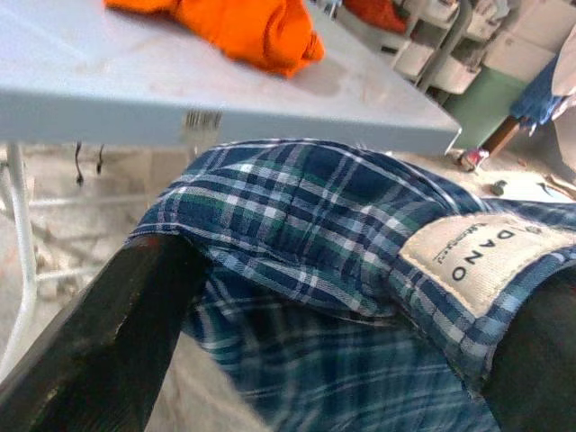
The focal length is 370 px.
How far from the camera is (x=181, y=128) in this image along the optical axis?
0.314m

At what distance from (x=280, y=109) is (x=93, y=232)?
34.46 inches

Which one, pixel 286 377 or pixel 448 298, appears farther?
pixel 286 377

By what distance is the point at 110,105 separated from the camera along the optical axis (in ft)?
0.908

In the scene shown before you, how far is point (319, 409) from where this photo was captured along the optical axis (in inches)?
4.10

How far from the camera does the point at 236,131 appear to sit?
34.2cm

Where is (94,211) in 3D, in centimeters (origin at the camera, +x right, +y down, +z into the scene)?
(-58.6, -1.3, 108.1)

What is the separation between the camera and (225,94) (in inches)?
13.52

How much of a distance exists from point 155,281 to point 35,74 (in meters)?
0.282

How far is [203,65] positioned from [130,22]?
3.75 inches

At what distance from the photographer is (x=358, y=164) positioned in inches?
3.64

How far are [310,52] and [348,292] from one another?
37.8 centimetres

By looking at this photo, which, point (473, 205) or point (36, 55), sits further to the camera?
point (36, 55)

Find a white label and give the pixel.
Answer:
[468,257]

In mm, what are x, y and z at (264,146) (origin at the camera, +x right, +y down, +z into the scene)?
(-8, -19, 100)

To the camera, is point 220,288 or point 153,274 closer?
point 153,274

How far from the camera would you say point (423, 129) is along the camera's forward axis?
0.486 meters

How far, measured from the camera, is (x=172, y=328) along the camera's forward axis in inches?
2.96
